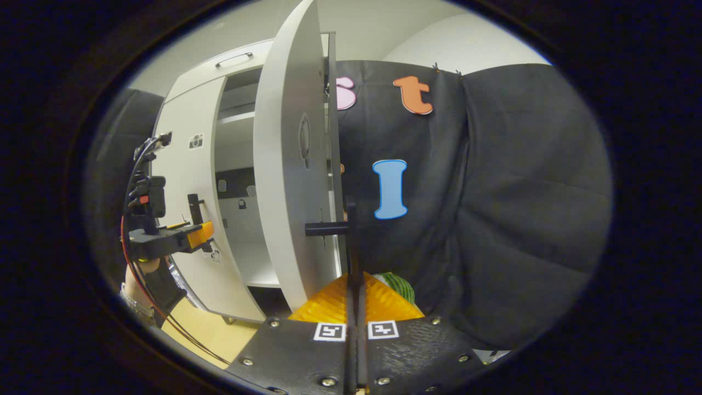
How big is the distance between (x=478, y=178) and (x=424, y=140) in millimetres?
228

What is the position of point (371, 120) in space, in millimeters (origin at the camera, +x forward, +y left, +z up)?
(448, -53, 262)

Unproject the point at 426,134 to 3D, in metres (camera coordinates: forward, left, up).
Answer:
(0.468, -0.227, 0.233)

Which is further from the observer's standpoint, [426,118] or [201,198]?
[426,118]

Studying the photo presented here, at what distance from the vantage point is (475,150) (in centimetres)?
46.0

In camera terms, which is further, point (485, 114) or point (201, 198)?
point (485, 114)

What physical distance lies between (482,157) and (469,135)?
10.1cm

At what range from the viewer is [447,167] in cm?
48.7

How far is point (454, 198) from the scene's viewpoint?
516 millimetres

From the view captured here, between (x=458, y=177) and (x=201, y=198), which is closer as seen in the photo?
(x=201, y=198)

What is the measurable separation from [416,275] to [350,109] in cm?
68.1

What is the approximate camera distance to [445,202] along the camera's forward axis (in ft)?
1.700

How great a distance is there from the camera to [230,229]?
362 mm

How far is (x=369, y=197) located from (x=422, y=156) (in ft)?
0.707

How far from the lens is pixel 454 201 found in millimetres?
518

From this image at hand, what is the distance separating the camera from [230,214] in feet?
1.171

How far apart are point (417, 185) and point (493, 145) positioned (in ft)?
1.027

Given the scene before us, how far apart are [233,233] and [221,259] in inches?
8.57

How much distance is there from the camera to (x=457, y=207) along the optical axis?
0.524m

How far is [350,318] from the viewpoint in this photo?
7.3 cm

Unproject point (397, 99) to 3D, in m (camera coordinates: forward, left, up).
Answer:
(0.437, -0.137, 0.352)
